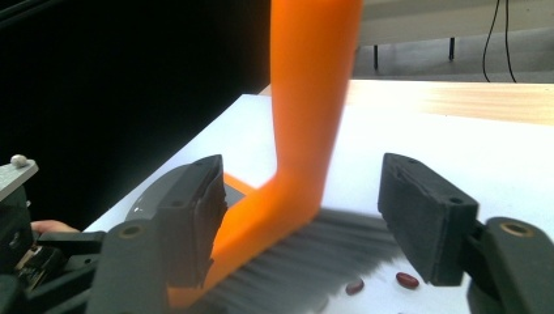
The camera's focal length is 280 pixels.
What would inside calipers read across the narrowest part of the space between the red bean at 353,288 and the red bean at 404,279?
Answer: 25 millimeters
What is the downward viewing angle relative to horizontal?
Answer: 37°
